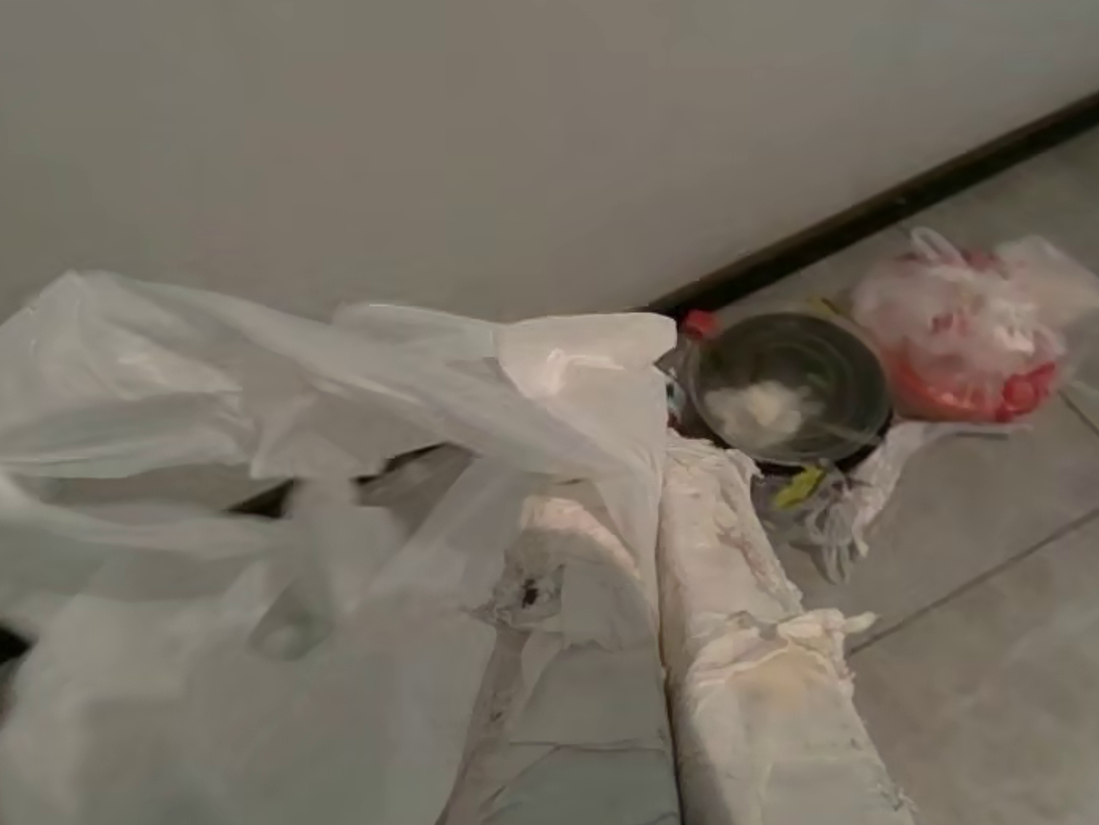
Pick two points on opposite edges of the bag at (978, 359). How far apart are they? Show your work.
Physical size ≈ 14.8 cm
Edge pixels: (974, 420), (986, 253)
Size in pixels = √((986 - 974)² + (420 - 253)²) = 167 px
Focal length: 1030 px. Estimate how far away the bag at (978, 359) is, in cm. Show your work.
Depth = focal length × physical size / size in pixels = 1030 × 14.8 / 167 = 91.3 cm
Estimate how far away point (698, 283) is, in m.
1.017
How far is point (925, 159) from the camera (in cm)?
105.4
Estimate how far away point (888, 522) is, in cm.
90.4
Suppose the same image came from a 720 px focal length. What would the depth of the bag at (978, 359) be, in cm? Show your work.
Depth = focal length × physical size / size in pixels = 720 × 14.8 / 167 = 63.8 cm
